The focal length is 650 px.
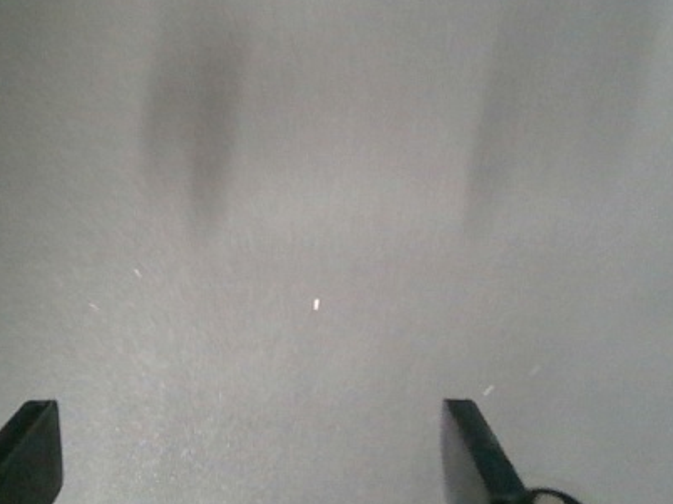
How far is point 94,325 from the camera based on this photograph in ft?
0.751

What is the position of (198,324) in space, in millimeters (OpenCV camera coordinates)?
(-50, 26, 231)

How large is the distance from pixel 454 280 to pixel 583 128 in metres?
0.068

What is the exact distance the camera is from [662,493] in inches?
10.15

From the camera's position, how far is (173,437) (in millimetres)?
241

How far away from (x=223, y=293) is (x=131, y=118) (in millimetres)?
69

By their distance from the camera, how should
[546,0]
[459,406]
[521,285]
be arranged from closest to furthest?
1. [459,406]
2. [546,0]
3. [521,285]

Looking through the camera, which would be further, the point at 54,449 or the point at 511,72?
the point at 511,72

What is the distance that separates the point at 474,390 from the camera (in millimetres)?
244

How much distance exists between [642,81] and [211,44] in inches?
5.74

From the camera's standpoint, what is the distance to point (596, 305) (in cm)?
24.0

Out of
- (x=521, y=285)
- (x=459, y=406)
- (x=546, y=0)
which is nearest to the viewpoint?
(x=459, y=406)

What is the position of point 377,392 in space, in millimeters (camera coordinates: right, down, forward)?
(14, 50, 242)

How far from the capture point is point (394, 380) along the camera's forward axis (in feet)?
0.791

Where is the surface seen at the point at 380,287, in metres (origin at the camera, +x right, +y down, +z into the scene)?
(0.015, 0.012, 0.233)

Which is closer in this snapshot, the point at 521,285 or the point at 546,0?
the point at 546,0

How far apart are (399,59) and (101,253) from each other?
0.404 ft

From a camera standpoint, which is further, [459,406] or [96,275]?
[96,275]

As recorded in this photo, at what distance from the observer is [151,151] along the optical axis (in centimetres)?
21.7

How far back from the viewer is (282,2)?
8.21 inches

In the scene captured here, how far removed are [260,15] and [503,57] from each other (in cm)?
8.3

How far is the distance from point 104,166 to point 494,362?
15.5cm

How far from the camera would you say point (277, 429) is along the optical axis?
242 mm
